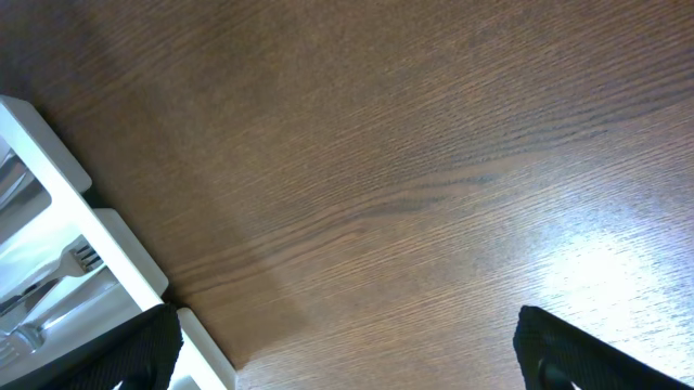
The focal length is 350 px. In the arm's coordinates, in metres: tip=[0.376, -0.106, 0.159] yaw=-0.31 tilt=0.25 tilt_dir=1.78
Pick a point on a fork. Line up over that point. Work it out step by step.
Fork: pixel (25, 340)
Going straight down, the gripper lands at: (373, 193)
Error right in the picture ≈ -0.324 m
Error up in the picture ≈ -0.153 m
Picture right, in the arm's axes = (cos(yaw), sin(yaw)) = (cos(-0.31), sin(-0.31)) = (0.952, -0.305)
Picture up, in the arm's axes = (-sin(yaw), cos(yaw)) = (0.305, 0.952)
Move = error right × picture right + error up × picture up = -0.324 × (0.952, -0.305) + (-0.153) × (0.305, 0.952) = (-0.355, -0.047) m
New position = tip + move = (0.376, -0.106) + (-0.355, -0.047) = (0.021, -0.153) m
Length of the move = √((-0.355)² + (-0.047)²) = 0.358 m
Lined up before the move (within 0.02 m)? 0.358 ≥ 0.02, so no
